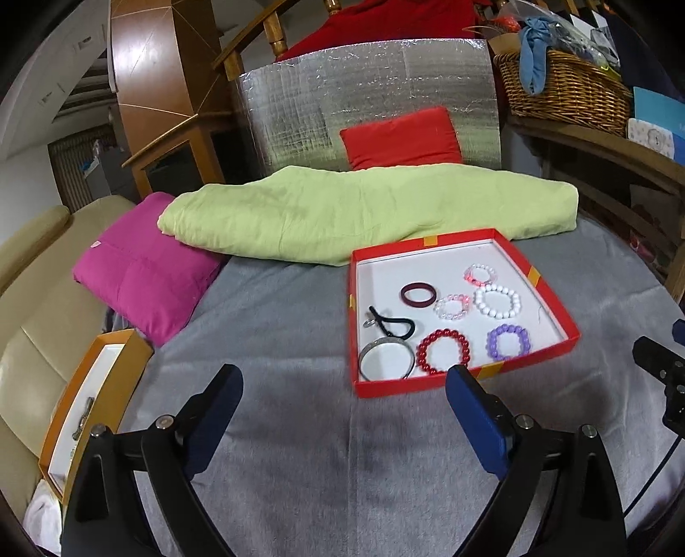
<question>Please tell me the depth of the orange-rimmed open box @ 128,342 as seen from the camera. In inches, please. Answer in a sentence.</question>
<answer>From where the picture was taken, the orange-rimmed open box @ 128,342 is about 13.6 in away.</answer>
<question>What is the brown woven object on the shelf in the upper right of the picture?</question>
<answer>A wicker basket</answer>
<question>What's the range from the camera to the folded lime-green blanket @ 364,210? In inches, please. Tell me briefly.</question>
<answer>The folded lime-green blanket @ 364,210 sits 18.5 in from the camera.</answer>
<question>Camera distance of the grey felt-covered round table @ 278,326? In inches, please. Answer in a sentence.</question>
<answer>The grey felt-covered round table @ 278,326 has a depth from the camera of 15.0 in.</answer>
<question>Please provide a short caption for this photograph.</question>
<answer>Bracelets displayed in a shallow red-rimmed box</answer>
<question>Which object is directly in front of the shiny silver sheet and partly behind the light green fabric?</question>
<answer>A red cushion</answer>
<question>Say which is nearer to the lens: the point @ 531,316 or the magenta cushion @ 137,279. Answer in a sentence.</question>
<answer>Of the point @ 531,316 and the magenta cushion @ 137,279, the shallower in depth is the point @ 531,316.</answer>
